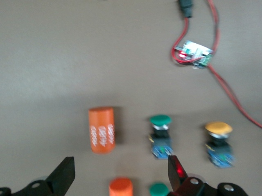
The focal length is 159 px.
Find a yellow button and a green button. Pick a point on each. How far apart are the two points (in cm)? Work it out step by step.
Yellow button: pixel (219, 143), depth ≈ 28.7 cm
Green button: pixel (160, 137), depth ≈ 29.8 cm
Difference in the image plane ≈ 10.5 cm
Depth difference = 29.8 − 28.7 = 1.1 cm
Total distance = √(difference in the image plane² + depth difference²) = √(10.5² + 1.1²) = 10.6 cm
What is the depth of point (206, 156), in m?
0.318
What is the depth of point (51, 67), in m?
0.310
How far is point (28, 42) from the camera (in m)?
0.305
